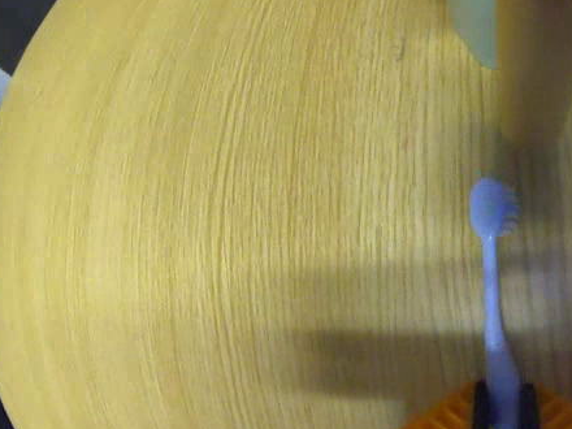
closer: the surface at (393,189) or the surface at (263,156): The surface at (393,189).
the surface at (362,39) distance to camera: 210 millimetres.
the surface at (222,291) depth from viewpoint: 216 millimetres.
